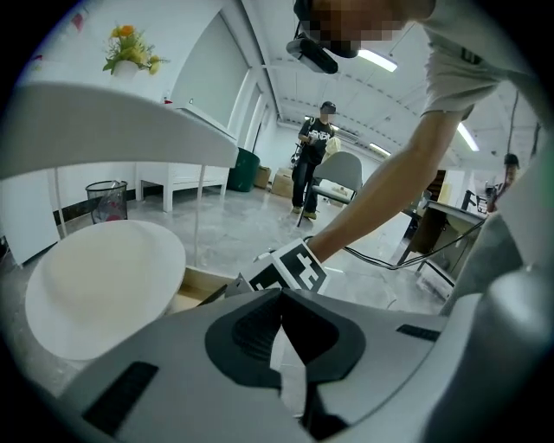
The distance between the lens and the point at column 276, row 195 is 2.94 m.
The distance between the lens and the point at column 259, row 195 is 2.28 m.
The distance between the lens and the point at column 176, row 297 is 0.25 m.
The distance between the lens and the point at column 210, row 211 is 1.05 m.
